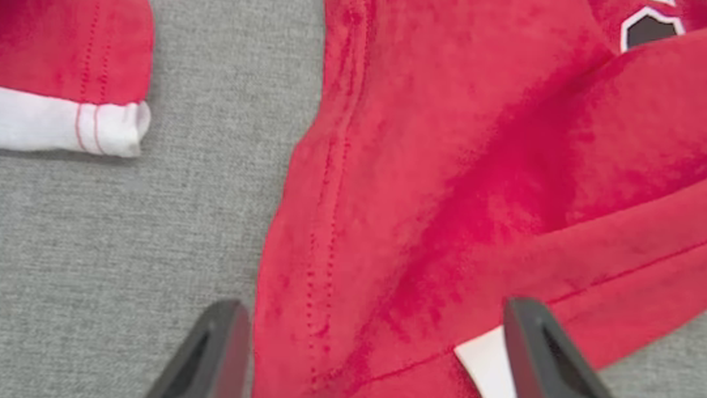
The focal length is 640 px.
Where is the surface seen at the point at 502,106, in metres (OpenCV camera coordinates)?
(0.041, -0.025, 0.175)

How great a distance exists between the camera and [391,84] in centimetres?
18.3

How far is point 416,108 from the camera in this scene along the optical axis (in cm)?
17.3

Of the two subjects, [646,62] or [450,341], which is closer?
[450,341]

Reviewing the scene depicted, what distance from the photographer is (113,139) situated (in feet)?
0.592

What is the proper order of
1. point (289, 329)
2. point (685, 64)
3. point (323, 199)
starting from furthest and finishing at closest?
point (685, 64) > point (323, 199) > point (289, 329)

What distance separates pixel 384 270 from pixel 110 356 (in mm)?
71

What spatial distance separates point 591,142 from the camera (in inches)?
7.18

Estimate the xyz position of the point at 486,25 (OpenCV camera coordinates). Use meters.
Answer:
(0.038, -0.049, 0.186)

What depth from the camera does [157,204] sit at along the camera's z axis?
0.597 feet

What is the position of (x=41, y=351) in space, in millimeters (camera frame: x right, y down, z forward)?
(-76, 37, 160)

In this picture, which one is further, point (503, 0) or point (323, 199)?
point (503, 0)

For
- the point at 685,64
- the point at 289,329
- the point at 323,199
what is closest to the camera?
the point at 289,329

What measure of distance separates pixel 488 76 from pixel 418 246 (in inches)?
2.06

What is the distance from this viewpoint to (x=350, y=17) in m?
0.217

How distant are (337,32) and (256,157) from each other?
0.055m

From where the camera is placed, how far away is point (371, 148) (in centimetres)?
16.7

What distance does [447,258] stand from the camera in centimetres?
16.8

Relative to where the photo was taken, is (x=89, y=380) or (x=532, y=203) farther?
(x=532, y=203)

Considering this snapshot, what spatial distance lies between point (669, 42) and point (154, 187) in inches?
6.04

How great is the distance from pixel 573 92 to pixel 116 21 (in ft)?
0.447

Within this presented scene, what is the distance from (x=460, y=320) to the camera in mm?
159

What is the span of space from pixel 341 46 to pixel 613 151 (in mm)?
92
